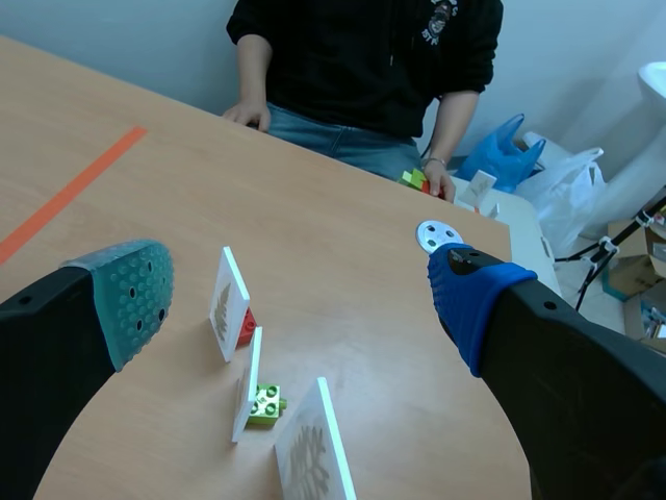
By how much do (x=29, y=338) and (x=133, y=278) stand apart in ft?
0.110

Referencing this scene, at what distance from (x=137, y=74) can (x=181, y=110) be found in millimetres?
617

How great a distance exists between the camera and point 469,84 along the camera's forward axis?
1002mm

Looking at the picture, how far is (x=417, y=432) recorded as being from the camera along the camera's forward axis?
420 millimetres

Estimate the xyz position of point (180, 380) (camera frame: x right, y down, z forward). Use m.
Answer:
(-0.153, 0.128, 0.388)

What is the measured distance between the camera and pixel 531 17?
1785 mm

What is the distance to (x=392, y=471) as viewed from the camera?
38.8 cm

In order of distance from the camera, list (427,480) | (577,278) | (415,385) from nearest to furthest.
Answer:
(427,480), (415,385), (577,278)

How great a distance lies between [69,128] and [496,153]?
5.790ft

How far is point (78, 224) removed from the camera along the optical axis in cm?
46.9

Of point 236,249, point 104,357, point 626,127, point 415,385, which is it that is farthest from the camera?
point 626,127

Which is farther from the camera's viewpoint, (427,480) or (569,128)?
(569,128)

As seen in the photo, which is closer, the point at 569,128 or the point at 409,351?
the point at 409,351

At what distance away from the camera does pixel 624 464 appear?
6.4cm

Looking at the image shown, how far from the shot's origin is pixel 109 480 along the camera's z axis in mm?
323

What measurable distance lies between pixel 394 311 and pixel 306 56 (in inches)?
25.38

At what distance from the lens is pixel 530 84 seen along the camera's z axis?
6.730ft

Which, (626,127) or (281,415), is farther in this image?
(626,127)

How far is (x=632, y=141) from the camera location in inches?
91.07

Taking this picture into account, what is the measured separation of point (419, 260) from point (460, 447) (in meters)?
0.254

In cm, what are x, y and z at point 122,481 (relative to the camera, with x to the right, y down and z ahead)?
(-17.5, 18.9, 32.4)

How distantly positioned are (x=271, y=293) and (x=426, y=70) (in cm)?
71.9

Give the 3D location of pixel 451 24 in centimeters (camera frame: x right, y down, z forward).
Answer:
(24.3, -48.7, 88.0)
